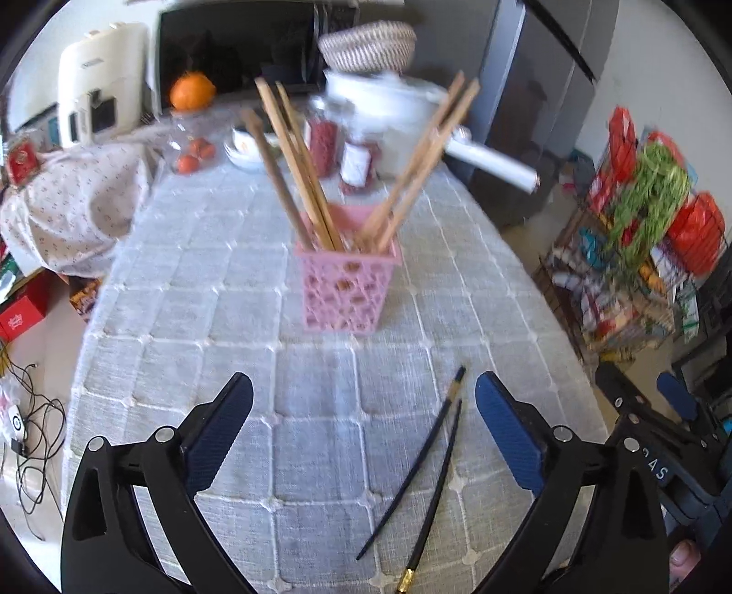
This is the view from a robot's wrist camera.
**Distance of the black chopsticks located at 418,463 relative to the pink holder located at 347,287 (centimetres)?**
Approximately 15.6 cm.

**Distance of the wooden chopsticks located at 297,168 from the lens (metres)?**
Approximately 0.202 m.

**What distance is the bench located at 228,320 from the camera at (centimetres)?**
Approximately 26.1 cm.

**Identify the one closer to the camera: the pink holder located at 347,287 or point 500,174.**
The pink holder located at 347,287.

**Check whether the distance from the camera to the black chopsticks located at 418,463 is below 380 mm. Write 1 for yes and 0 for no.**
1

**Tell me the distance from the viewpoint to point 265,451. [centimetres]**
Approximately 18.9 cm.

